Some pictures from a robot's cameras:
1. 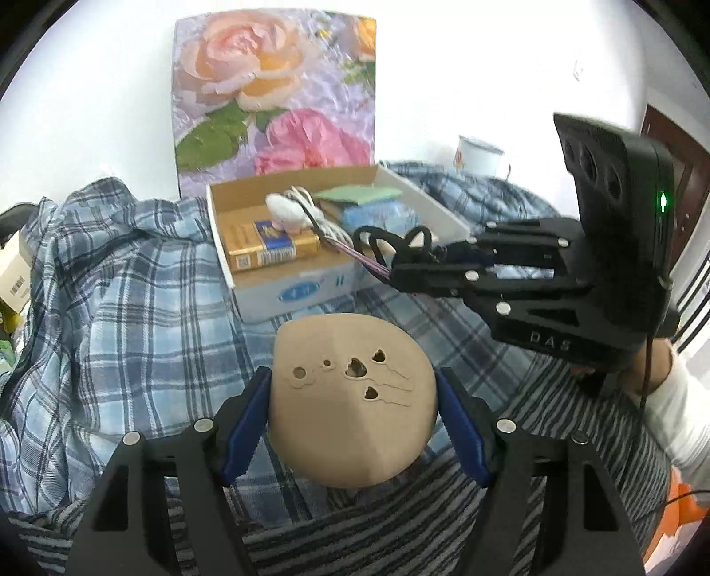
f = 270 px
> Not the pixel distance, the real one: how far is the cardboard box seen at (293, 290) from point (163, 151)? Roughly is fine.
approx. 13 inches
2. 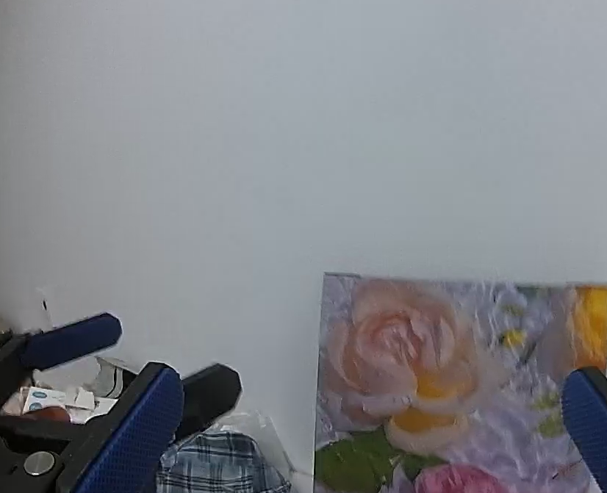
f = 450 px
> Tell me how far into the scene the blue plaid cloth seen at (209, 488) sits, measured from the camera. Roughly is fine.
approx. 19 inches
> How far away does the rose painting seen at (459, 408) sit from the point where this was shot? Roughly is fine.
approx. 15 inches
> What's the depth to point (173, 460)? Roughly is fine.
approx. 19 inches
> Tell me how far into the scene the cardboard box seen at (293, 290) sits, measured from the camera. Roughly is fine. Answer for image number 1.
approx. 7 inches
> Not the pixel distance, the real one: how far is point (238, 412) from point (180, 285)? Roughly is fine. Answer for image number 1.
approx. 7 inches
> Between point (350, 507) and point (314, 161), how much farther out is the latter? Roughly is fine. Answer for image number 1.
approx. 10 inches
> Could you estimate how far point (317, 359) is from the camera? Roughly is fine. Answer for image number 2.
approx. 21 inches
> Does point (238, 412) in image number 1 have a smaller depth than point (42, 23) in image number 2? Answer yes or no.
yes
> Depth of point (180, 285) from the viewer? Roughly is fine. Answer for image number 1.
approx. 8 inches
